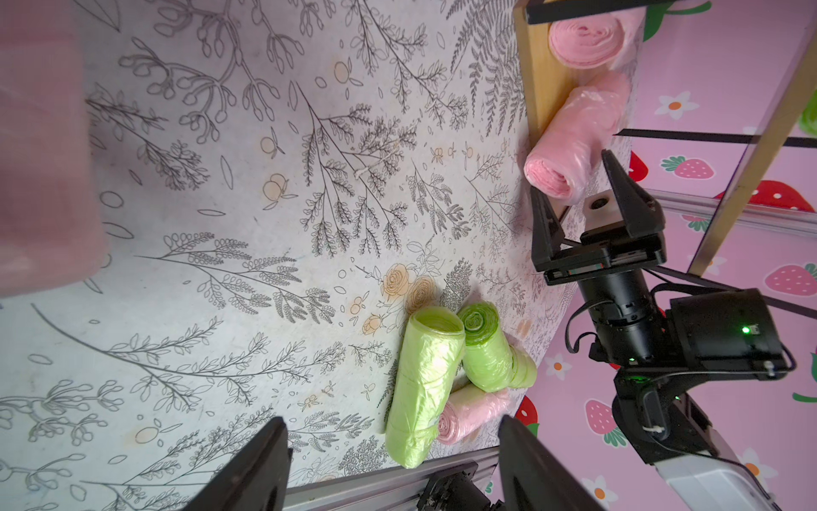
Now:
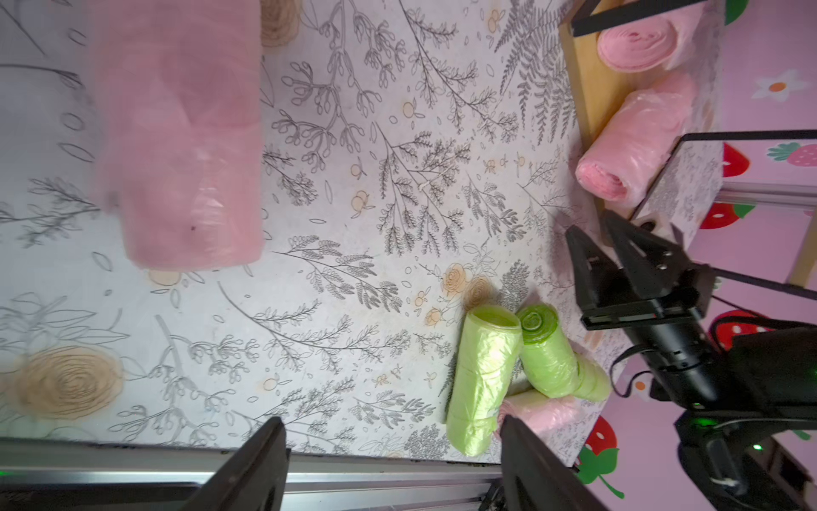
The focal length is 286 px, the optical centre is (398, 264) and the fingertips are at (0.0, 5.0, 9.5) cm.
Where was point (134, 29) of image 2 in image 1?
out of view
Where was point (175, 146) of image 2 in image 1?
out of view
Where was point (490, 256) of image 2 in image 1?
[435, 255]
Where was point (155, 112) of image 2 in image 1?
out of view
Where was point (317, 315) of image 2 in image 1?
[217, 337]
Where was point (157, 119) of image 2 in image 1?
out of view
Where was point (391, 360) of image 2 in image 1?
[322, 377]
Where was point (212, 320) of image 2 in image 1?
[28, 362]
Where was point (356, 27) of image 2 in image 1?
out of view
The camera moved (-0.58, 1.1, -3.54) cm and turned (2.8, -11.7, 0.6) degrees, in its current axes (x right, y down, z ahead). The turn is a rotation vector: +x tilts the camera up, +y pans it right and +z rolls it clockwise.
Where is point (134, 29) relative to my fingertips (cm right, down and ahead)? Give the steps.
Same point in image 1: out of view, so can't triangulate
Depth by eye ≈ 9.0 cm
Right of the camera ≈ -8.3 cm
Down from the camera ≈ -7.0 cm
From the fingertips = (right, down, depth) - fingertips = (-8.3, -7.0, 9.0) - (0.0, 5.0, 9.5) = (-8.3, -12.0, -0.5) cm
Would the fingertips close on that exact spot? no
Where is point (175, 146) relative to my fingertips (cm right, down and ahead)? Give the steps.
Same point in image 1: out of view, so can't triangulate
Depth by eye ≈ 10.2 cm
Right of the camera ≈ -8.0 cm
Down from the camera ≈ -4.0 cm
From the fingertips = (right, down, depth) - fingertips = (-8.0, -4.0, 10.2) - (0.0, 5.0, 9.5) = (-8.0, -9.0, 0.7) cm
Would the fingertips close on that exact spot? no
